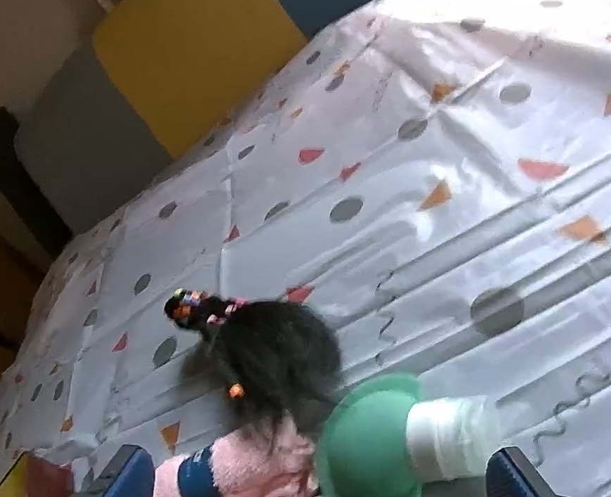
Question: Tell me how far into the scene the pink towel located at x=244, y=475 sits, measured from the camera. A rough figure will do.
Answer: 19 cm

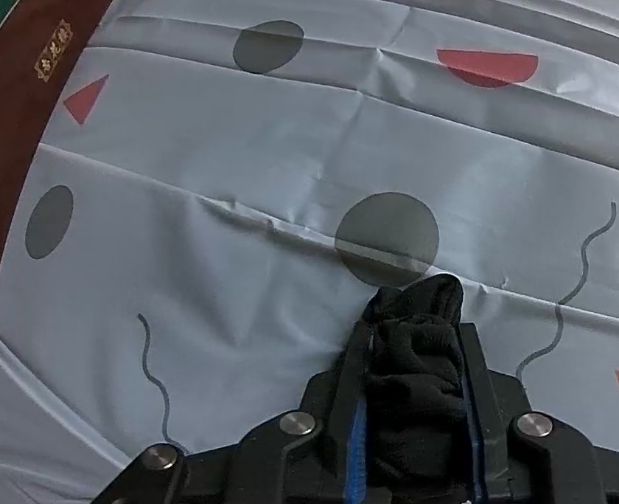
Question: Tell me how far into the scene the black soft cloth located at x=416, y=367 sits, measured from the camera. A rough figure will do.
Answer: 10 cm

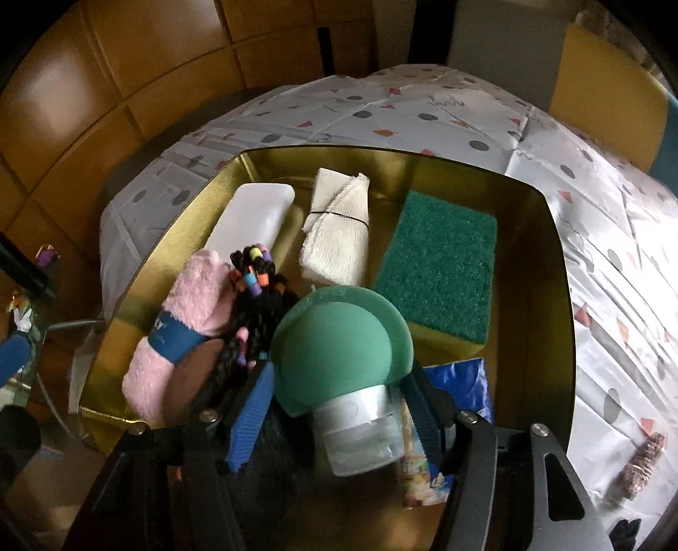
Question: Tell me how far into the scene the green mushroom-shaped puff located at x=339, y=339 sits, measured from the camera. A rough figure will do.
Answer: 11 cm

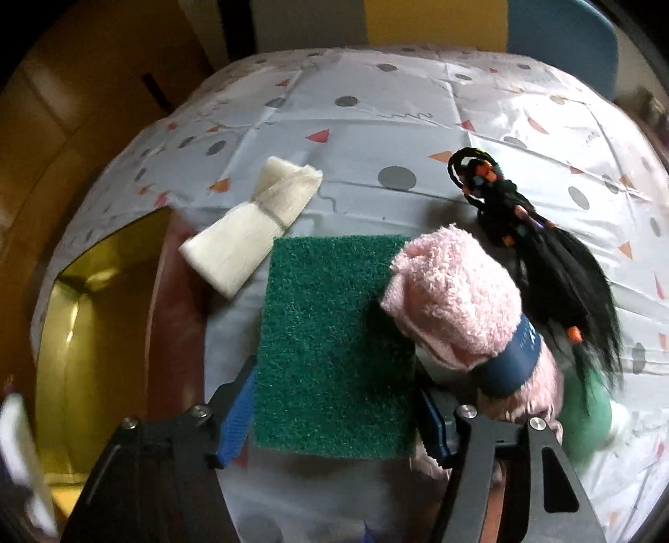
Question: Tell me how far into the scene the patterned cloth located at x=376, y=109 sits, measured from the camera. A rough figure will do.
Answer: 24 cm

